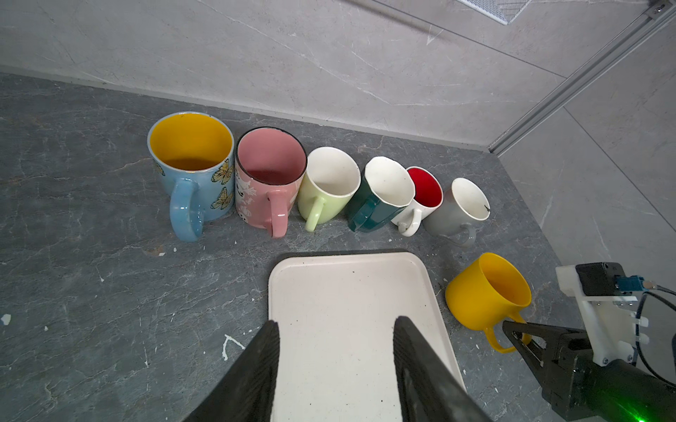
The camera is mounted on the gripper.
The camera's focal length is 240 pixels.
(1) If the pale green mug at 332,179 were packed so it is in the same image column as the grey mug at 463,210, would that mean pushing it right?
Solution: Yes
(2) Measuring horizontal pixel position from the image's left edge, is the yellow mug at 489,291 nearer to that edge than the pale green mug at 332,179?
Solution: No
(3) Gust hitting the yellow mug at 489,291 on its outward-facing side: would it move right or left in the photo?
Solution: Left
